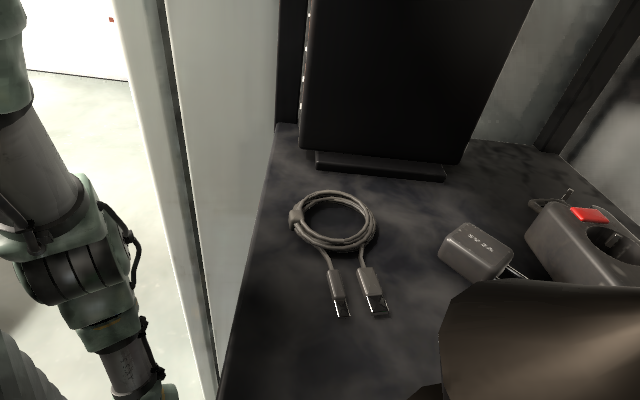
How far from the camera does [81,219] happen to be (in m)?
0.289

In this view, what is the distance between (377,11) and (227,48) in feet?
0.688

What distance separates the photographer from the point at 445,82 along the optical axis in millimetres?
300

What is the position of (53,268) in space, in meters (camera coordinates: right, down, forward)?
(-0.255, 0.066, 0.310)

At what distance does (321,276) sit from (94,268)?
0.249m

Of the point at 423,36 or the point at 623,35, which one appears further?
the point at 623,35

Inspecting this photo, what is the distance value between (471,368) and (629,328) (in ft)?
0.123

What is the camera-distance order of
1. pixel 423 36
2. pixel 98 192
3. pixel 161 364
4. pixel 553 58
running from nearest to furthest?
pixel 423 36 < pixel 553 58 < pixel 161 364 < pixel 98 192

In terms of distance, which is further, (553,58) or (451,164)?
(553,58)

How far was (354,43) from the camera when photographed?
0.914 feet

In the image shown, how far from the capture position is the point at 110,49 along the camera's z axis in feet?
9.562

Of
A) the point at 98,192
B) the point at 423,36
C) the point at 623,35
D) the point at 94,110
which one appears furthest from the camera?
the point at 94,110

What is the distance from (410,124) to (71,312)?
0.416 meters

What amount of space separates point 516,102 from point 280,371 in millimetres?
452

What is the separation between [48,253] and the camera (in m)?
0.291

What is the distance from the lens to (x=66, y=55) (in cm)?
294.3

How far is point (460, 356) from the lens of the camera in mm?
96

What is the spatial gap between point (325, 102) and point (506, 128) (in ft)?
0.999

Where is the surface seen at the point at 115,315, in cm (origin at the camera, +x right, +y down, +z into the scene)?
(-24.6, 13.9, 39.0)

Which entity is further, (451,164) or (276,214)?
(451,164)

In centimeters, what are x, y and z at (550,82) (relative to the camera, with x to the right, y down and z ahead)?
(30.2, -15.4, 42.5)

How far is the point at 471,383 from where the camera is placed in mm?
89

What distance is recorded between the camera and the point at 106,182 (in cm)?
192.4
